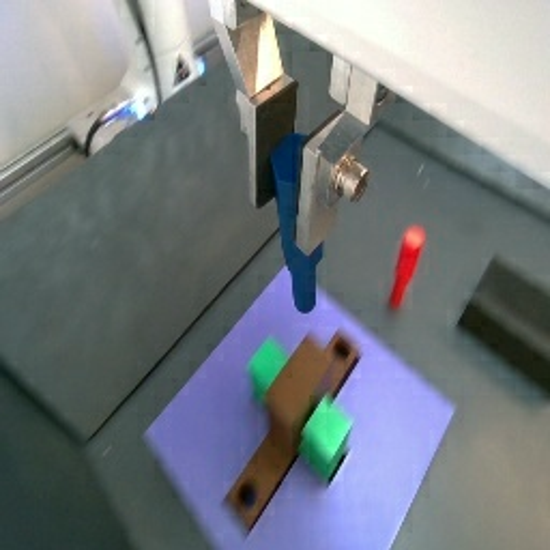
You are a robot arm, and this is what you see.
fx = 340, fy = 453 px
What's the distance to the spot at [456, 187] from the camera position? 57.3 cm.
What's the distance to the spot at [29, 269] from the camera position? 37.2 cm.
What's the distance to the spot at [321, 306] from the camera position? 41.4 cm.
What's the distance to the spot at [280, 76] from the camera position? 14.0 cm.
